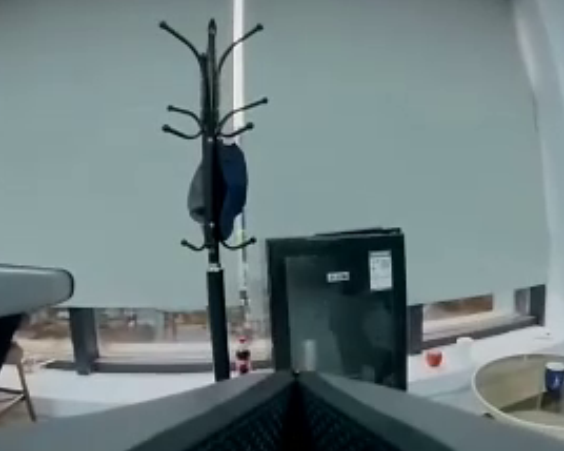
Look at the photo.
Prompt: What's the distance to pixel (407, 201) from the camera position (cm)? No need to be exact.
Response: 141 cm

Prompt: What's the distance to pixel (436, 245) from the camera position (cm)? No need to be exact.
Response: 142 cm

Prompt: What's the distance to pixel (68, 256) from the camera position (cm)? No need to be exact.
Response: 131 cm

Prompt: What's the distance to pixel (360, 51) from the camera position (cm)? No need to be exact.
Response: 140 cm

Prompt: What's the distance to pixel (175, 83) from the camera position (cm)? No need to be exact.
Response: 135 cm

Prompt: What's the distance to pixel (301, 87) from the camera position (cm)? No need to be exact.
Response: 138 cm

